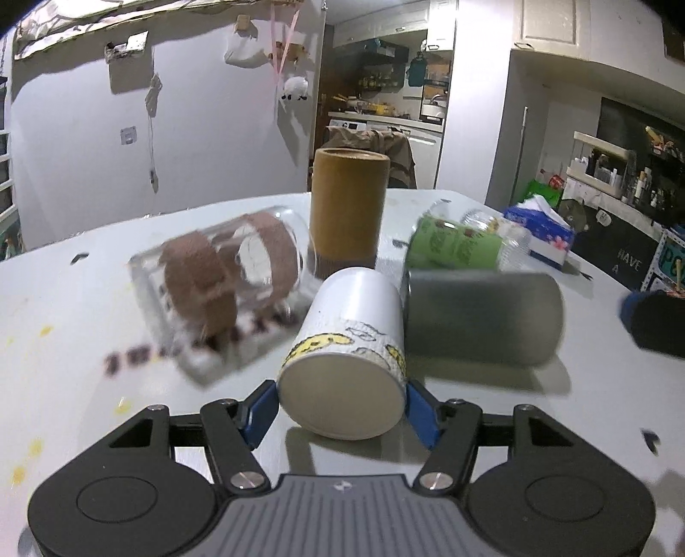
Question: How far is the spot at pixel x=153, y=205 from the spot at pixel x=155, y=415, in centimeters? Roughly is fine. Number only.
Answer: 113

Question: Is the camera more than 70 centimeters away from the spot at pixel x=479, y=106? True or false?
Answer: True

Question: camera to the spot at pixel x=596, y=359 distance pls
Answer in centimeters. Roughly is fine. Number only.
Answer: 25

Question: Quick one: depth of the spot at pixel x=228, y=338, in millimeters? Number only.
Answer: 236

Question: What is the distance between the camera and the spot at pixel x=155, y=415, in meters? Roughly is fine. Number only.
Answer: 0.08

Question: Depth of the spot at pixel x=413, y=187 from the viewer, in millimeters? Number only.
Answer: 1367

